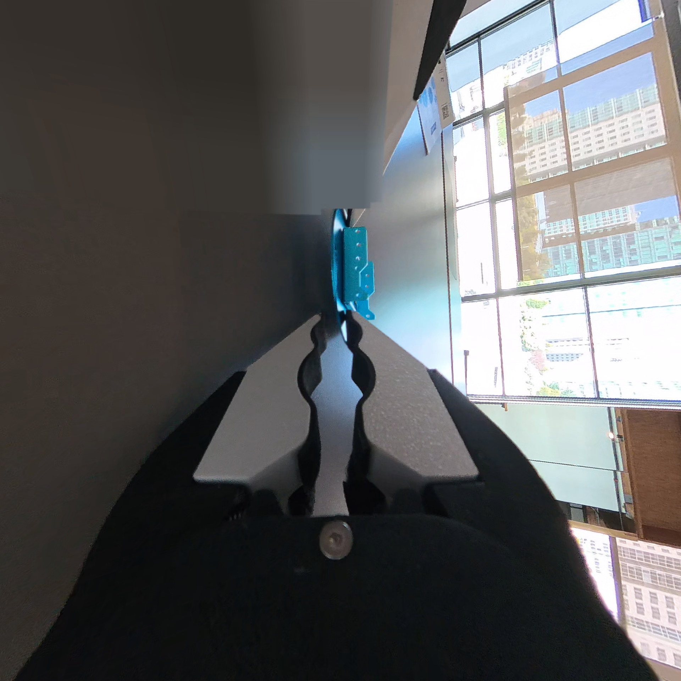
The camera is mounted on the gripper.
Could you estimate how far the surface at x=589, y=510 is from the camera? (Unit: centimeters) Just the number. 249.9
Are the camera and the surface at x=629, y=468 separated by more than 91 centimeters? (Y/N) Y
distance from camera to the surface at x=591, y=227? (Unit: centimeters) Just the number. 300.0
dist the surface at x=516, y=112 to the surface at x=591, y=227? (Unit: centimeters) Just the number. 177.9
